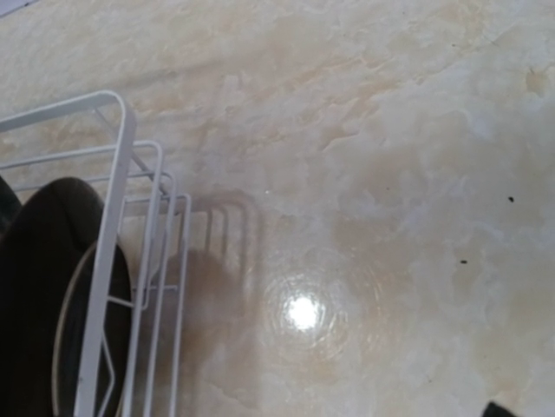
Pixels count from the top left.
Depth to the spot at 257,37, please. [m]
Approximately 0.343 m.

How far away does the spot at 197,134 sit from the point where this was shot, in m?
Approximately 0.327 m.

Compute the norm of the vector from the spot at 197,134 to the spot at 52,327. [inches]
Approximately 8.1 in.

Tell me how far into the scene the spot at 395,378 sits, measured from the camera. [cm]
Approximately 22.8 cm.

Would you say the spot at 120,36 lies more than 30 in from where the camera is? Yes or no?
No.

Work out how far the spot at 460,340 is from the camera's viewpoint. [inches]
Approximately 8.8 in.

